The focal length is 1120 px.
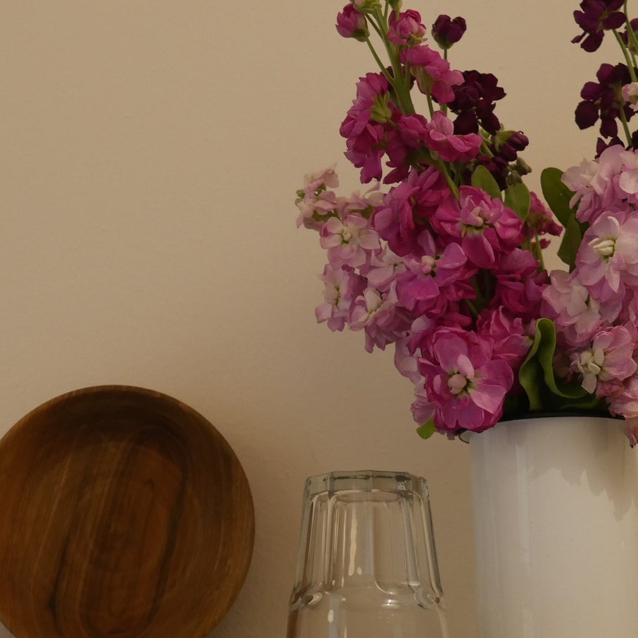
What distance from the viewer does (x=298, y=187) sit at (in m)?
0.96

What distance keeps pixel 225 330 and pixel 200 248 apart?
75mm

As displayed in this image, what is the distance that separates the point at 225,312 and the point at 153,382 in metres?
0.08

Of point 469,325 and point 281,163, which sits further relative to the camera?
point 281,163

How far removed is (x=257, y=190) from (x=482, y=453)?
34 cm

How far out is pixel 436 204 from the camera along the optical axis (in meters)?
0.71

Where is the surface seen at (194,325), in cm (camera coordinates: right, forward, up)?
(-10, 94, -1)

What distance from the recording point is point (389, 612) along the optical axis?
756 mm

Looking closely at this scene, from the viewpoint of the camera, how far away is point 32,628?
2.69 ft

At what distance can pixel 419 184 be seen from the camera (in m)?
0.72

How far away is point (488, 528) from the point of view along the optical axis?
736 millimetres

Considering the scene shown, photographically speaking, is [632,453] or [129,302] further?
[129,302]

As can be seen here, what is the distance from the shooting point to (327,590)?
2.53ft

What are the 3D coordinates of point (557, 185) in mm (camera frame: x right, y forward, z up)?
(167, 789, 93)

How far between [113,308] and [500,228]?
38 centimetres

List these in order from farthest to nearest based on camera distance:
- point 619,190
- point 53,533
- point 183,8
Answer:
point 183,8 → point 53,533 → point 619,190

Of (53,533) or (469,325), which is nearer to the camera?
(469,325)

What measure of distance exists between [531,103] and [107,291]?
40cm

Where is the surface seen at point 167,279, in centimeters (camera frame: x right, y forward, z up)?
(-13, 95, 3)

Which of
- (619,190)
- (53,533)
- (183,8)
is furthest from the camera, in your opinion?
(183,8)

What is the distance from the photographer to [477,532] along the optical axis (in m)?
0.75

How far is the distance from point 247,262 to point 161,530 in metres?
0.24

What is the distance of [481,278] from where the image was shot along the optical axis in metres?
0.74
